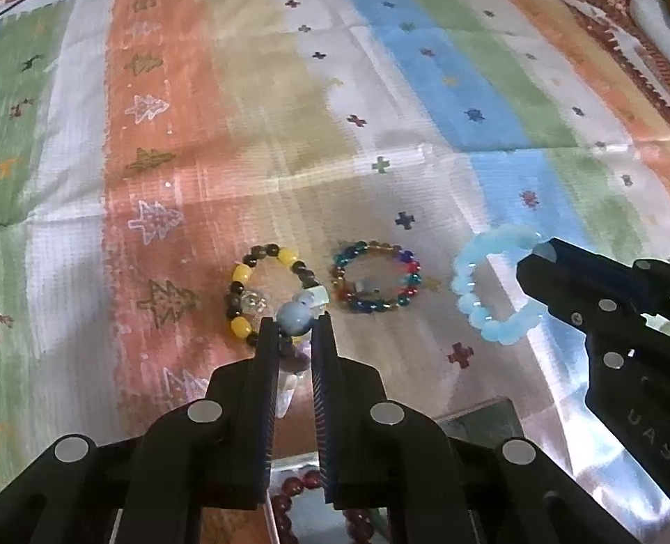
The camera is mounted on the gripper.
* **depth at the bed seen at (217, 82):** 383 millimetres
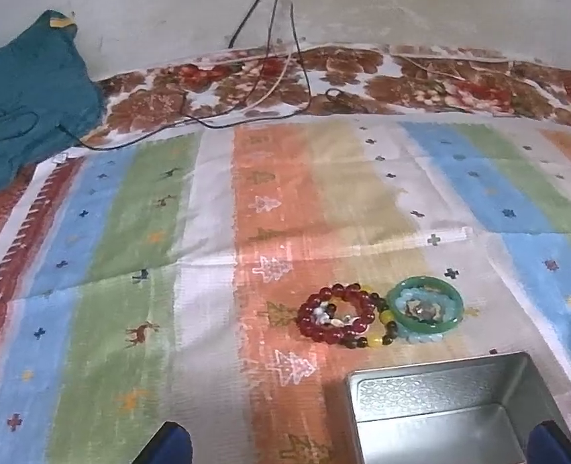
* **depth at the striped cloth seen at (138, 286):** 430 millimetres
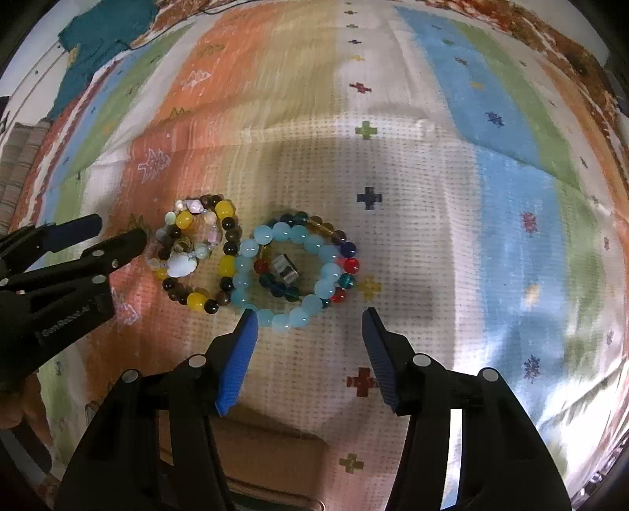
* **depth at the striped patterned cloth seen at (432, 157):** 152 millimetres
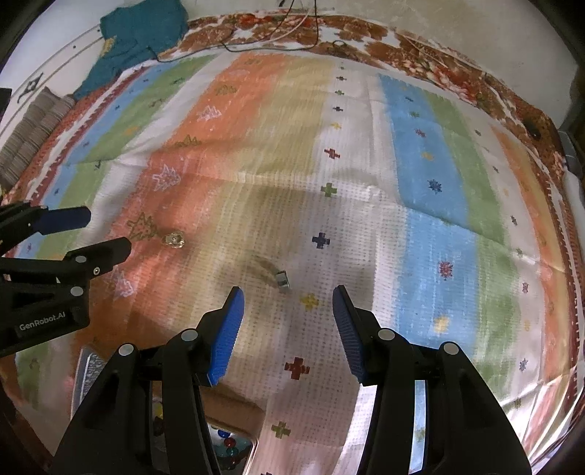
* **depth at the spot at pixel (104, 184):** 224 millimetres
